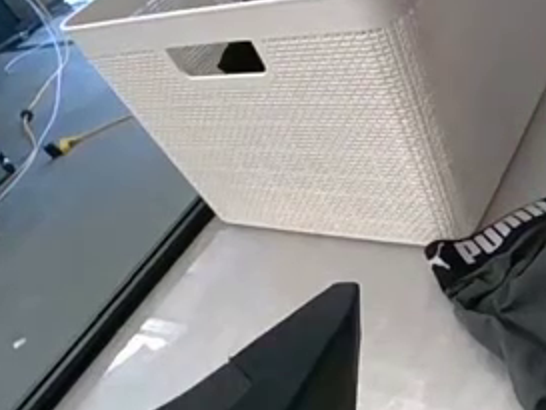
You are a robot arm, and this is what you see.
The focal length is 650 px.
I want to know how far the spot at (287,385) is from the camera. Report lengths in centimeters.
7.1 centimeters
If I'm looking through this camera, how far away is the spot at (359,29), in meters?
0.353 meters
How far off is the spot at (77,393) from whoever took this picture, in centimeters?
54.8 centimeters
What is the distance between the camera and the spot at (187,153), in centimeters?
56.1 centimeters
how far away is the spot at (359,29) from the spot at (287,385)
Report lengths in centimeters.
30.8 centimeters
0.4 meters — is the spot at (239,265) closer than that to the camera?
no
